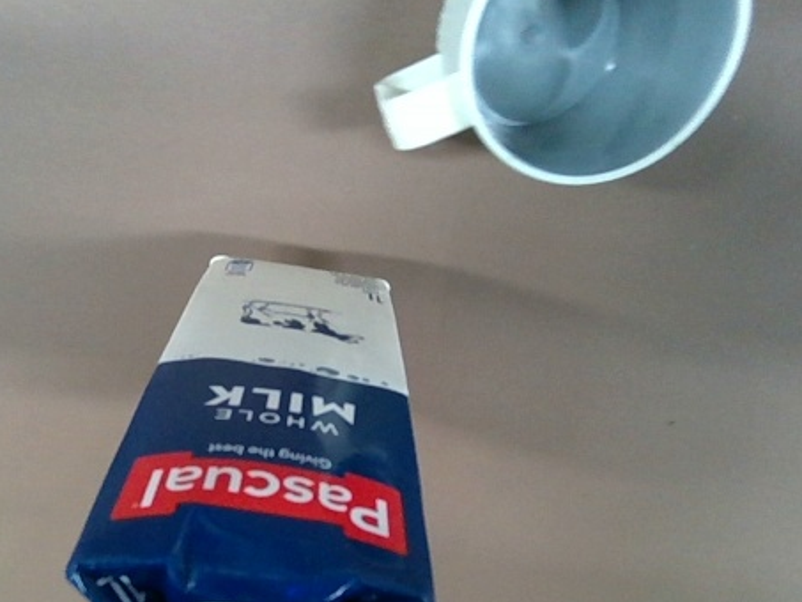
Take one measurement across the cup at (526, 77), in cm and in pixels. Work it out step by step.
Physical size ~ 12.9 cm
Opposite edges: (388, 77), (733, 77)
Apparent size = 733 - 388 = 345 px
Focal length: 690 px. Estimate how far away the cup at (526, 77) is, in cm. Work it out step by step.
Depth = focal length * physical size / apparent size = 690 * 12.9 / 345 = 25.8 cm
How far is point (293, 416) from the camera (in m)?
0.164
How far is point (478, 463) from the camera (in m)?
0.396
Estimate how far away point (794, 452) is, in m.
0.380
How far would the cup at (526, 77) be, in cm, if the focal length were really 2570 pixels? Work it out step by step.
Depth = focal length * physical size / apparent size = 2570 * 12.9 / 345 = 96.1 cm
